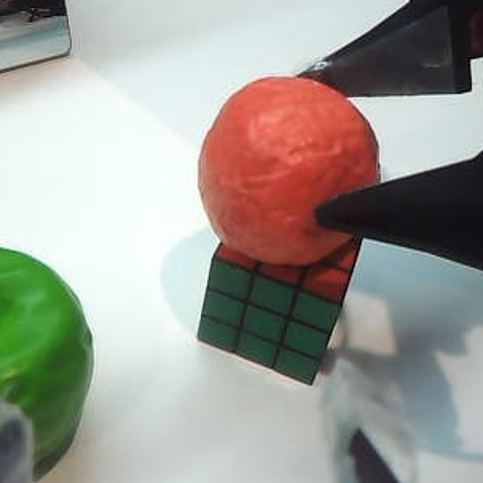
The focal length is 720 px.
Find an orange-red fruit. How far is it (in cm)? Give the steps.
Position in the image: (290, 145)
Opposite edges: (245, 254), (324, 87)
Span in pixels = sqrt((324 - 245)^2 + (254 - 87)^2) = 185 px
True span ≈ 7.2 cm
Distance = focal length * true span / span in pixels = 720 * 7.2 / 185 = 28.0 cm
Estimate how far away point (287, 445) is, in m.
0.30
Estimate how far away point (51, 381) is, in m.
0.24
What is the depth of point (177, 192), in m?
0.41
